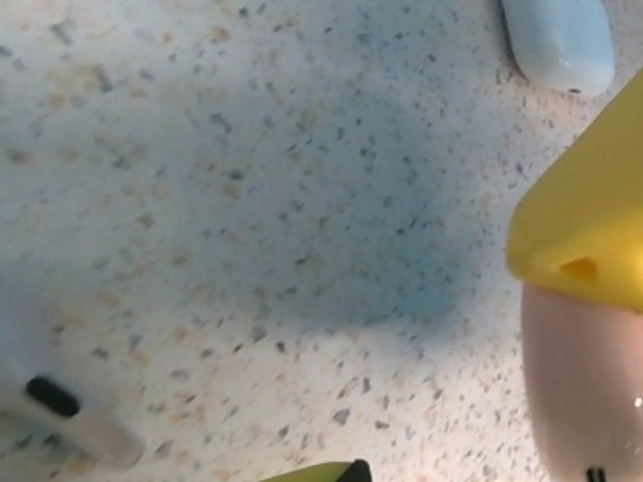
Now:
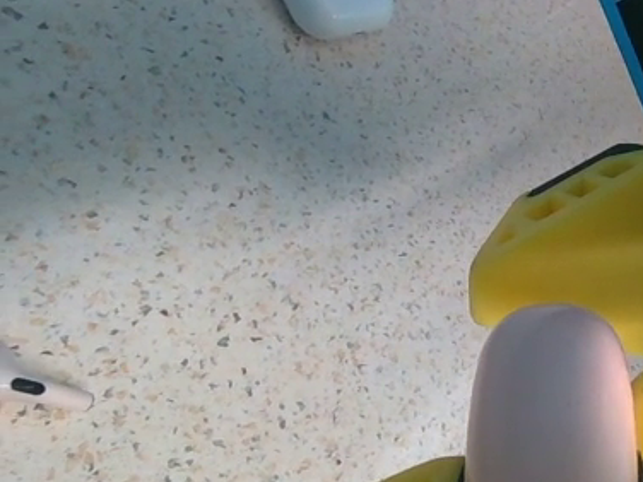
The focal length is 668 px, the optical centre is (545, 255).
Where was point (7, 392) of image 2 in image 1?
[15, 397]
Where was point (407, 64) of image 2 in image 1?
hidden
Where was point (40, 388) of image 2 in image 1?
[72, 408]
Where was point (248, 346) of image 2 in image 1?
[370, 433]
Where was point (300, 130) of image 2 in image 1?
[491, 173]
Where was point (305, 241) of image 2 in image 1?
[467, 310]
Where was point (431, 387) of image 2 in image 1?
out of view
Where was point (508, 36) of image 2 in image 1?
out of view
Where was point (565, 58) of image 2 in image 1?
out of view
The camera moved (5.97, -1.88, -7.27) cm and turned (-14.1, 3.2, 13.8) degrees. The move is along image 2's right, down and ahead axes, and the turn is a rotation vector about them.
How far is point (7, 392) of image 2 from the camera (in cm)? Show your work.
Same point in image 1: (15, 397)
Lens distortion: too large to triangulate
Estimated depth ≈ 15.7 cm
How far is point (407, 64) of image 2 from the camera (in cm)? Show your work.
Same point in image 1: hidden, so can't triangulate
Estimated depth ≈ 34.3 cm
